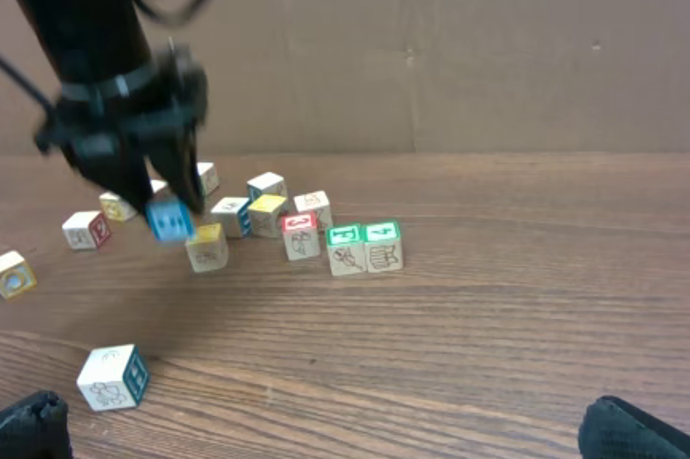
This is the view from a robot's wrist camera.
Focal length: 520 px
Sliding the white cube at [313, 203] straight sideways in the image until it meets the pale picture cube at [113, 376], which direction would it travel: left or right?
left
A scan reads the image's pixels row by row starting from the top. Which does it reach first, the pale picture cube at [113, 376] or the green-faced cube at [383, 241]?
the green-faced cube
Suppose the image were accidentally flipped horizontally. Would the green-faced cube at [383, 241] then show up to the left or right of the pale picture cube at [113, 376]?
left
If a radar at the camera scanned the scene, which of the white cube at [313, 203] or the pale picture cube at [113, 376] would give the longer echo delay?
the white cube
